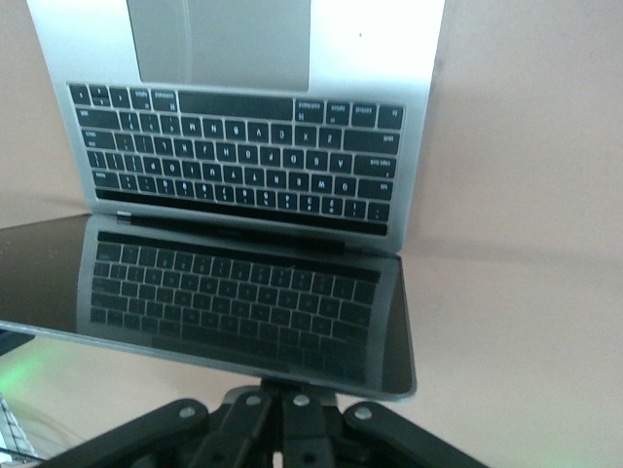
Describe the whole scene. An open laptop with a silver body and black keys appears upside down in front of a plain, pale pinkish-beige surface. Its dark screen is toward the bottom and reflects the keyboard. Black gripper parts with visible screws reach in from the bottom edge, and there is a faint green glow at the lower left.
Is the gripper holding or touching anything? The black gripper at the bottom seems to be touching or gripping the edge of the laptop's screen.
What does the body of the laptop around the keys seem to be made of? Silver-grey metal
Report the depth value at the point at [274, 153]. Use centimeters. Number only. 29.7
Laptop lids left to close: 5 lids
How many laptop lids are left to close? There are 5 lids left to close.
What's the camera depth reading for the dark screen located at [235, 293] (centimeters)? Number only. 21.4
